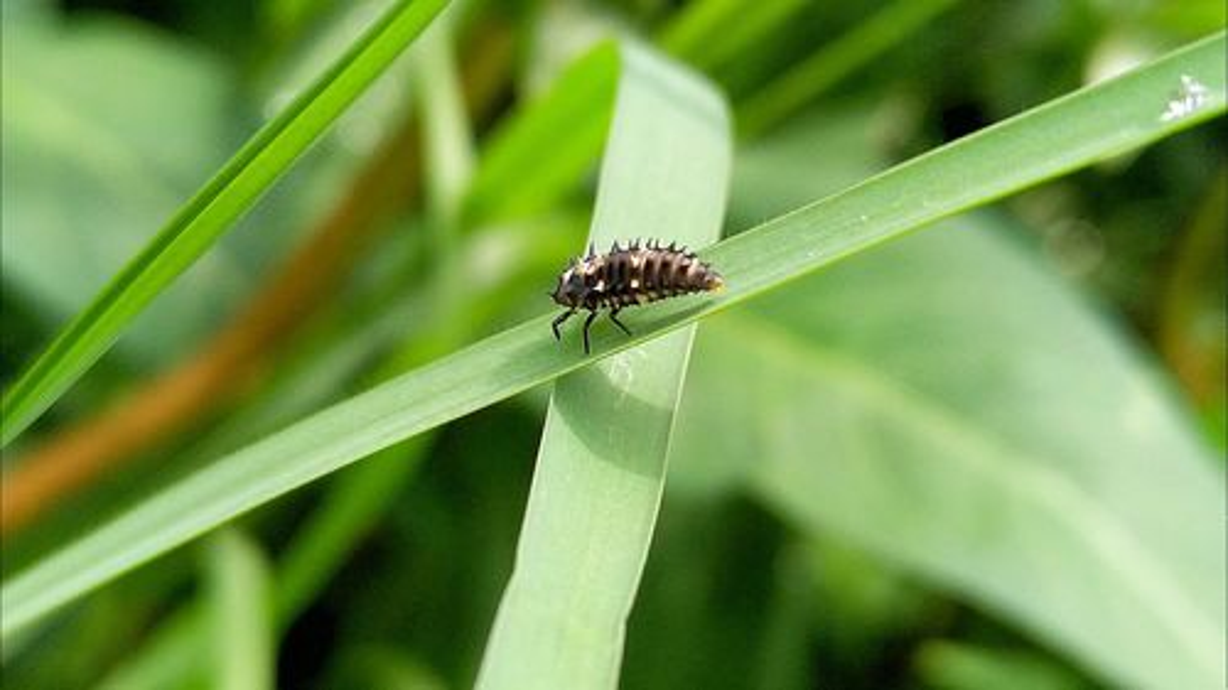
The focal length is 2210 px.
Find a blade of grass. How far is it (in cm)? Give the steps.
Location: (615, 403)
Edges: (551, 683), (683, 74)
Apparent size = sqrt((683 - 551)**2 + (683 - 74)**2) = 623 px
Actual size ~ 2.9 cm
Distance from the camera = focal length * actual size / apparent size = 2210 * 2.9 / 623 = 10.3 cm
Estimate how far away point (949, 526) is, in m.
0.150
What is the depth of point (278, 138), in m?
0.102
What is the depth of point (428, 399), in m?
0.106
